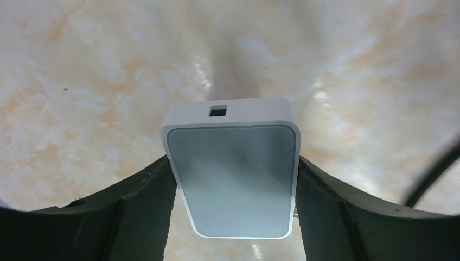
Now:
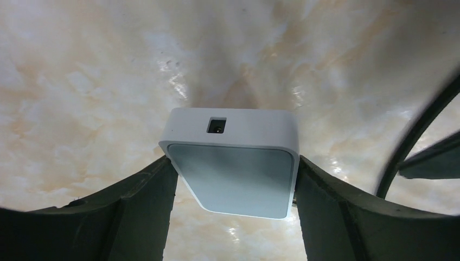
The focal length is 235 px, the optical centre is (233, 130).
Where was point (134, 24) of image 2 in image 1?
[232, 31]
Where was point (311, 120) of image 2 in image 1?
[385, 131]
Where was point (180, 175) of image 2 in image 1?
moved
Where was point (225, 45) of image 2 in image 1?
[313, 54]
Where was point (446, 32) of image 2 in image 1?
out of view
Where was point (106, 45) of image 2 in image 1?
[202, 48]
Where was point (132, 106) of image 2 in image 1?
hidden
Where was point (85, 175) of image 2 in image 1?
hidden
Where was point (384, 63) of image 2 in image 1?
out of view
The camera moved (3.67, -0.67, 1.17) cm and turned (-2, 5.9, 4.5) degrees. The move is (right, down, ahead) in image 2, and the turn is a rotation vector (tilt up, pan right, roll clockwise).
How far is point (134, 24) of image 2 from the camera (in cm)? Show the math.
In image 1: (232, 31)
Lens distortion: small
Without the rotation = (232, 31) rotated by (2, -5.9, -4.5) degrees = (199, 22)
Disparity in x = 199 − 134 = 65 px
Pixels from centre = 199 − 233 = -34 px
Depth = (focal length × move right − pixels from centre × move ahead) / disparity = (235 × 3.67 − (-34) × 1.17) / 65 = (862.45 − (-39.78)) / 65 = 902.23 / 65 = 13.9 cm
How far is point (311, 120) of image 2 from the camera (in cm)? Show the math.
In image 1: (385, 131)
Lens distortion: small
Without the rotation = (385, 131) rotated by (2, -5.9, -4.5) degrees = (352, 113)
Disparity in x = 352 − 311 = 41 px
Pixels from centre = 352 − 233 = 119 px
Depth = (focal length × move right − pixels from centre × move ahead) / disparity = (235 × 3.67 − 119 × 1.17) / 41 = (862.45 − 139.23) / 41 = 723.22 / 41 = 17.6 cm
